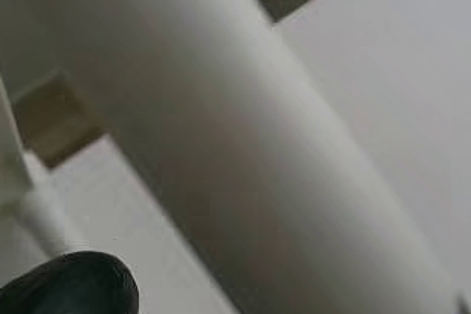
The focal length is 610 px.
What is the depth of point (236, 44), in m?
0.079
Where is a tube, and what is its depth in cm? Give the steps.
Location: (230, 201)
Edges: (203, 262), (359, 151)
Size in pixels = √((359 − 203)² + (262 − 151)²) = 191 px
Actual size ≈ 2.7 cm
Distance = focal length × actual size / size in pixels = 610 × 2.7 / 191 = 8.6 cm
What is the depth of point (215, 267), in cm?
8.5
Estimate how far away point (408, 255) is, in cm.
8.4
